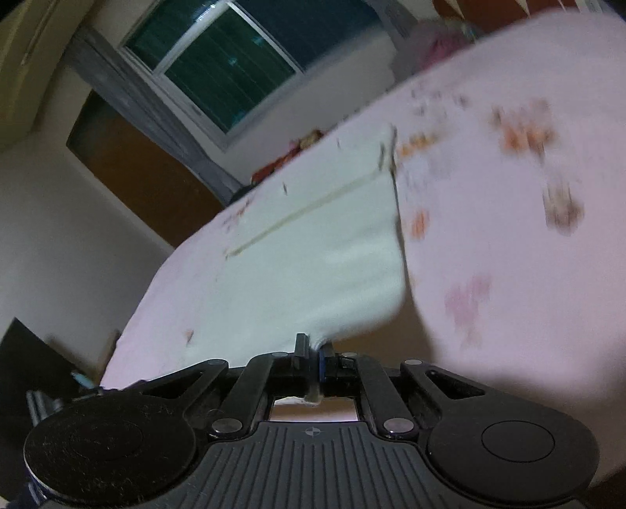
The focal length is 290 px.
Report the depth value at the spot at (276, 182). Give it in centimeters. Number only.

81.1

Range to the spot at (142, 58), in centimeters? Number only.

172.0

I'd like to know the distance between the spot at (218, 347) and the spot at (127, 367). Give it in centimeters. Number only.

47.4

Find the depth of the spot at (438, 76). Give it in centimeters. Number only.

56.6

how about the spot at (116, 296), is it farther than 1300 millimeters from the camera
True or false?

True

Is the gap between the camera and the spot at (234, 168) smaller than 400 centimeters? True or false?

True

